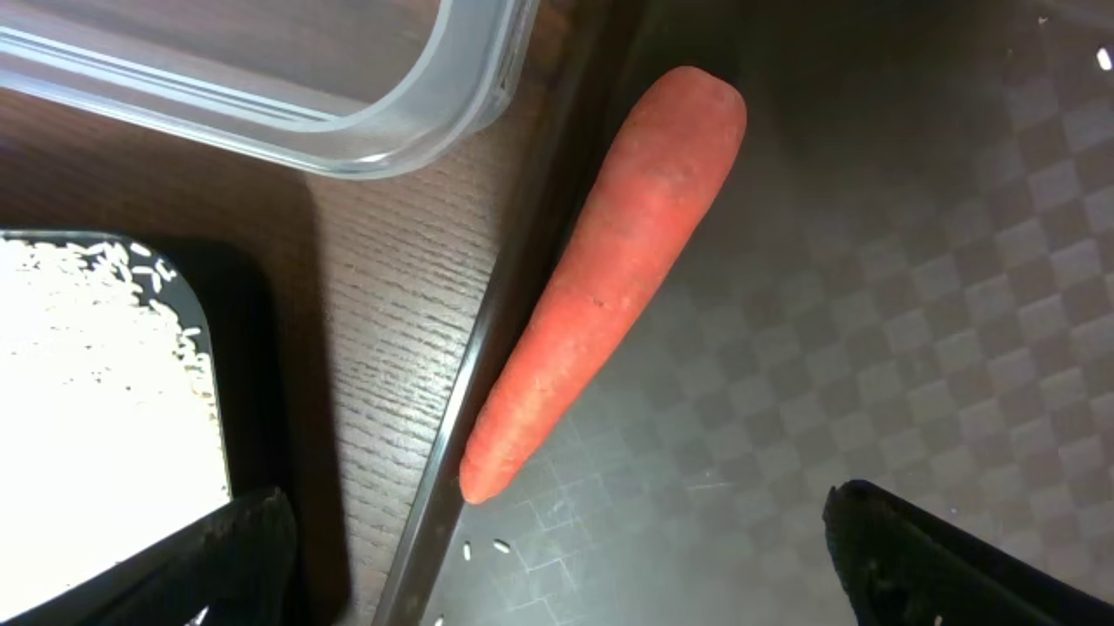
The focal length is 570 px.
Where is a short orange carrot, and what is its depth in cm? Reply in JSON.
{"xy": [674, 148], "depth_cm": 13.5}
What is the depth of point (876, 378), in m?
0.176
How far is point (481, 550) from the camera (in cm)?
20.0
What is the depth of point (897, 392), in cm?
17.6
